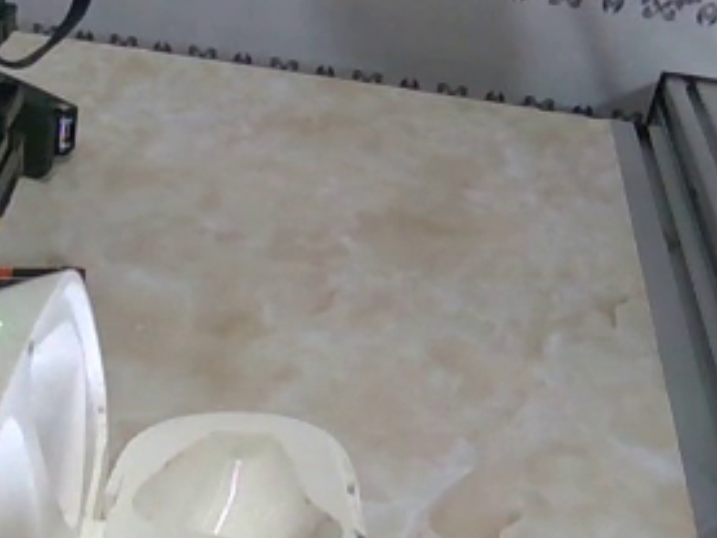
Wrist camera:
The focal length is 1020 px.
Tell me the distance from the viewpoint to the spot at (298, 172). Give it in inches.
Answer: 20.8 inches
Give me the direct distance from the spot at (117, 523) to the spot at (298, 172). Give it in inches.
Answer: 18.1 inches
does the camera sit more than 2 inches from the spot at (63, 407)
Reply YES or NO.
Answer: YES
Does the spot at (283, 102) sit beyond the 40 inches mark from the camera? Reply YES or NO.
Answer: NO
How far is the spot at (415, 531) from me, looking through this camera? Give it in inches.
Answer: 13.0 inches
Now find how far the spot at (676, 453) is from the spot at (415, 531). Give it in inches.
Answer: 4.3 inches
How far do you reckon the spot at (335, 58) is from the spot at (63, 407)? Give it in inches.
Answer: 26.3 inches
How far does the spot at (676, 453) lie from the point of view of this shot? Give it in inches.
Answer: 15.0 inches
